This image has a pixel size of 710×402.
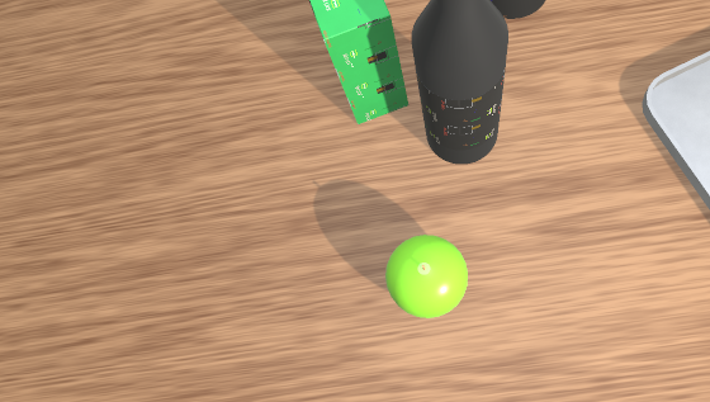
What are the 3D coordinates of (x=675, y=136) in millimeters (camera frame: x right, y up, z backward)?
(323, 65, -606)

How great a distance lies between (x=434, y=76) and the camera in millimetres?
474

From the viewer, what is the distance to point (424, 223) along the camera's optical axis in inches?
24.71

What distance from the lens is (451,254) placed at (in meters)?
0.553

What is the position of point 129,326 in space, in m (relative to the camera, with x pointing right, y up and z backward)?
(-0.231, -0.129, -0.650)

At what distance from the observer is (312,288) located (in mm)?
628

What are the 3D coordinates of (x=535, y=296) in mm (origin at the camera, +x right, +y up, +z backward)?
(173, -91, -588)

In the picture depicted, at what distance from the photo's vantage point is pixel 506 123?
0.644 m

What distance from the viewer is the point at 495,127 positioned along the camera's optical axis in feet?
1.933

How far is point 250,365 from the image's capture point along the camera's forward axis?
0.616 m

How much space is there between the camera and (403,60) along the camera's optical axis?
27.07 inches

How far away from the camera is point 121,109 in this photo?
732mm
